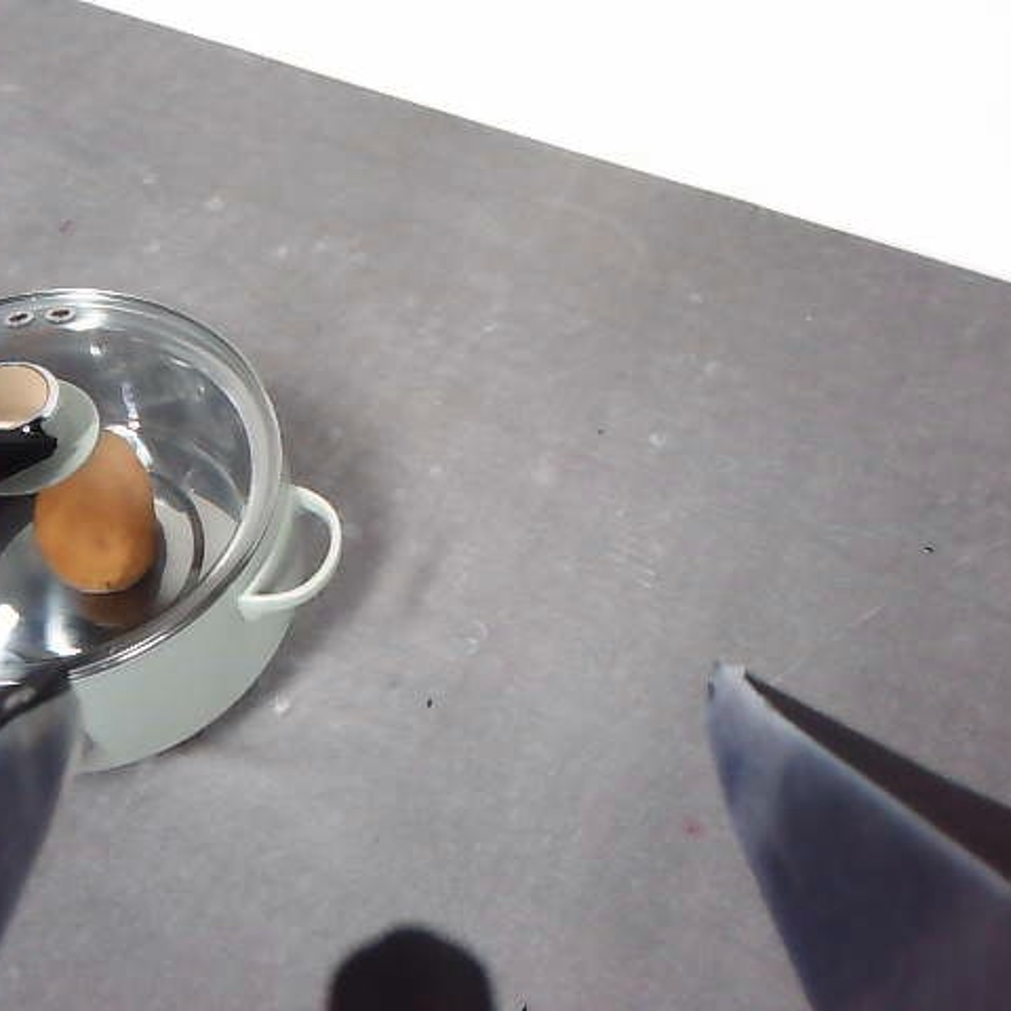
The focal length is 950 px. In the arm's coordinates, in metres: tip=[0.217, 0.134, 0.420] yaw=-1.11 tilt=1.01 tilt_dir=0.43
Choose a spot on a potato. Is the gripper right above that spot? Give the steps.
Potato: at (100, 512)
Where the gripper would land: below the picture
Gap right in the picture ≈ -0.136 m
Gap up in the picture ≈ 0.233 m
Picture right, in the arm's axes = (cos(yaw), sin(yaw)) = (cos(-1.11), sin(-1.11)) = (0.445, -0.896)
Picture up, in the arm's axes = (-sin(yaw), cos(yaw)) = (0.896, 0.445)
Move = gap right × picture right + gap up × picture up = -0.136 × (0.445, -0.896) + 0.233 × (0.896, 0.445) = (0.148, 0.226) m
New position = tip + move = (0.217, 0.134) + (0.148, 0.226) = (0.365, 0.360) m
Distance to move = √(0.148² + 0.226²) = 0.270 m
Lined up (within 0.02 m)? 0.270 ≥ 0.02, so no
